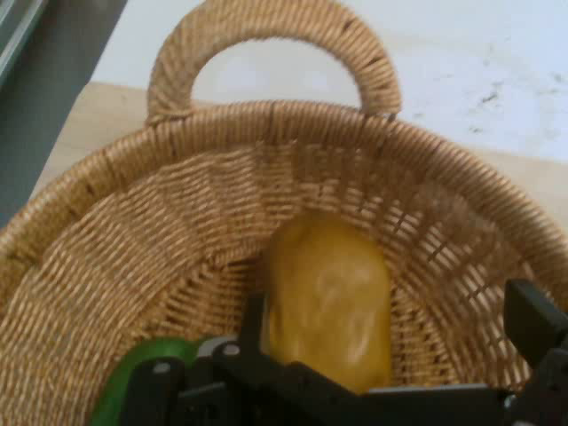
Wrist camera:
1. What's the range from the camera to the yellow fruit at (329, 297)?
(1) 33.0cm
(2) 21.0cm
2
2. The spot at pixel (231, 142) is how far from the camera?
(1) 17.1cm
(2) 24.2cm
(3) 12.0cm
2
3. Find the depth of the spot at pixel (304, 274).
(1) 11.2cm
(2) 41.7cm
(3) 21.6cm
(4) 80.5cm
3
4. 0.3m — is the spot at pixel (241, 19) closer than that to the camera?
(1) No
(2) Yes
2
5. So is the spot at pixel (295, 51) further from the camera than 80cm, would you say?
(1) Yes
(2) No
2
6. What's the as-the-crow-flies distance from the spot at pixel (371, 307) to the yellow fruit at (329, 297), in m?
0.018m
